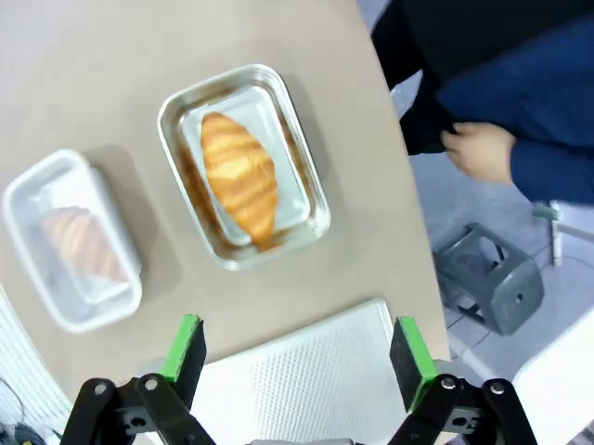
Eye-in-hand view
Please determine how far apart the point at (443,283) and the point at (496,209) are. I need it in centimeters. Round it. 47 centimeters.
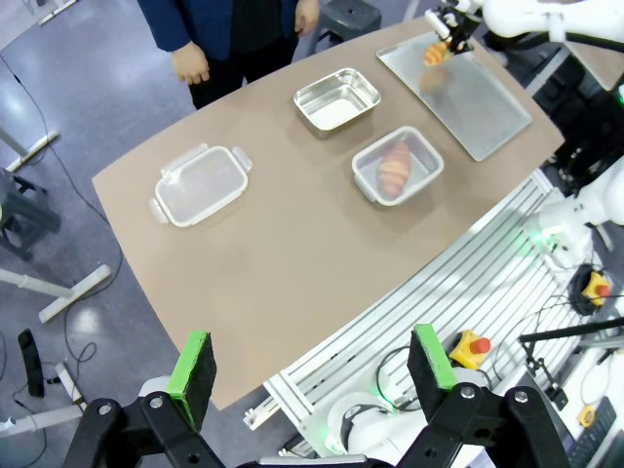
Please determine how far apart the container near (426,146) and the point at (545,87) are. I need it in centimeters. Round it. 217 centimeters.
